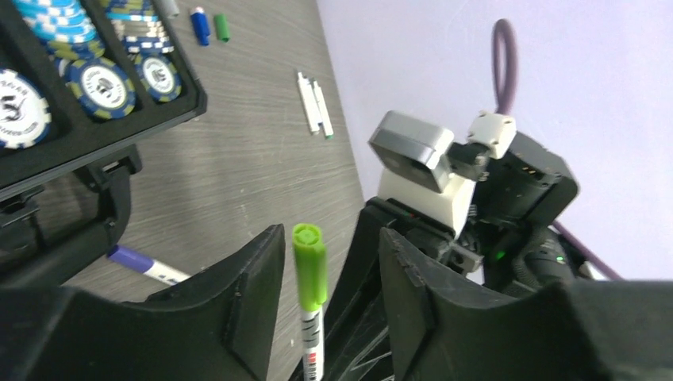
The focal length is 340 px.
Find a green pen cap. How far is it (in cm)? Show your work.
Pixel: (307, 234)
Edge pixels: (296, 268), (326, 265)
Apparent size = √((326 − 296)² + (268 − 265)²) = 30 px
Physical size ≈ 1.2 cm
Distance = focal length × physical size ÷ apparent size = 340 × 1.2 ÷ 30 = 13.6 cm
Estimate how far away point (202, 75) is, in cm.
37.1
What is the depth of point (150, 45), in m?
0.24
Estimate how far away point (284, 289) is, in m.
0.43
